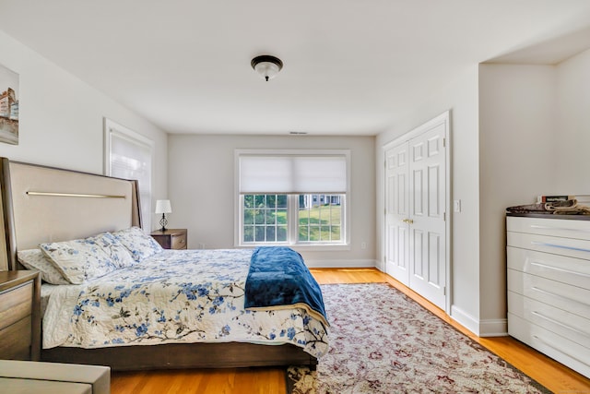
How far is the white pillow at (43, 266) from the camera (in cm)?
207.8
